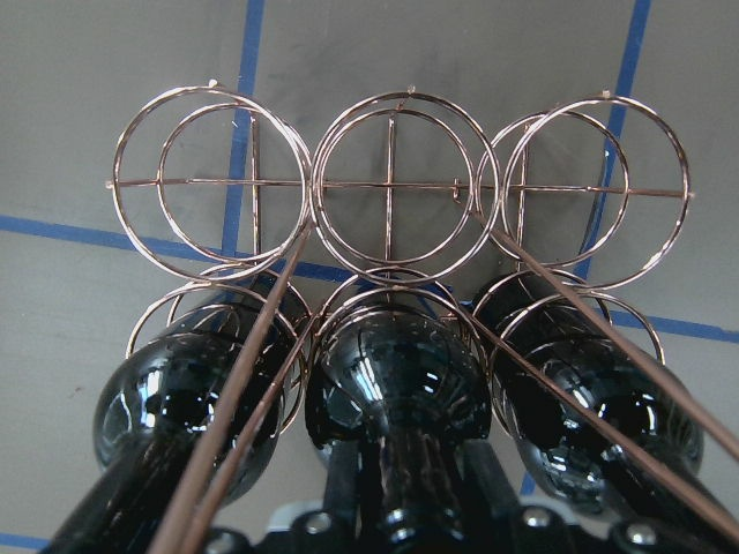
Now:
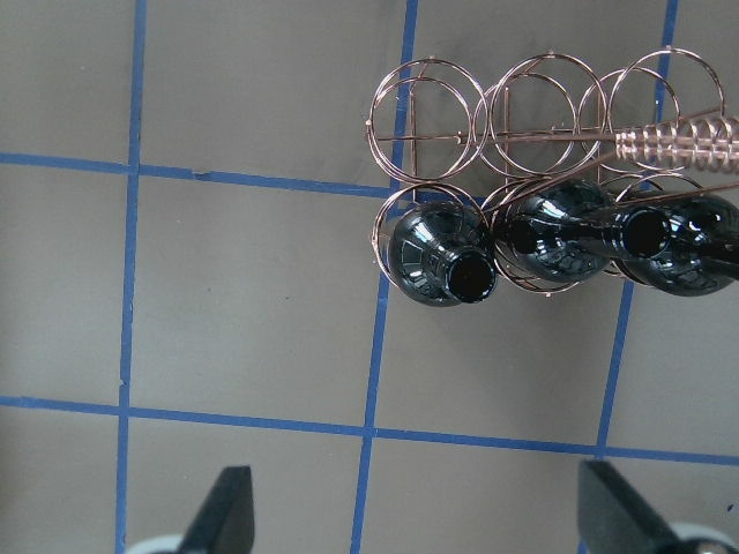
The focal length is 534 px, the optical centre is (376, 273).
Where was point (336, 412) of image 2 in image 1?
hidden
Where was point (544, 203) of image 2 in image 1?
[362, 362]
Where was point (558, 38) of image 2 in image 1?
[472, 51]
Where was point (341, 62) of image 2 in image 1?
[152, 66]
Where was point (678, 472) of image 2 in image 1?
out of view
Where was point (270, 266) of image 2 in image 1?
[55, 344]
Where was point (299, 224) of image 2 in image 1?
[94, 291]
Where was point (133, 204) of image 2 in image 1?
out of view
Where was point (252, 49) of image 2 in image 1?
[21, 38]
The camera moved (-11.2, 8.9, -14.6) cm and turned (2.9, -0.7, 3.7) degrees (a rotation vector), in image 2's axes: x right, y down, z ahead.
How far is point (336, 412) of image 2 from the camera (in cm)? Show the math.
Same point in image 1: hidden, so can't triangulate
Depth ≈ 53.7 cm
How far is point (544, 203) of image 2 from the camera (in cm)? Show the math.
Same point in image 1: (362, 362)
Lens distortion: small
Without the rotation = (362, 362) rotated by (-2.9, 0.7, -3.7) degrees = (375, 391)
Parallax in y = 391 − 203 = 188 px
Pixels from centre = 391 − 273 = 118 px
Depth = (focal length × move down − pixels from centre × move ahead) ÷ parallax = (534 × 8.9 − 118 × (-14.6)) ÷ 188 = (4752.6 − (-1722.8)) ÷ 188 = 6475.4 ÷ 188 = 34.4 cm
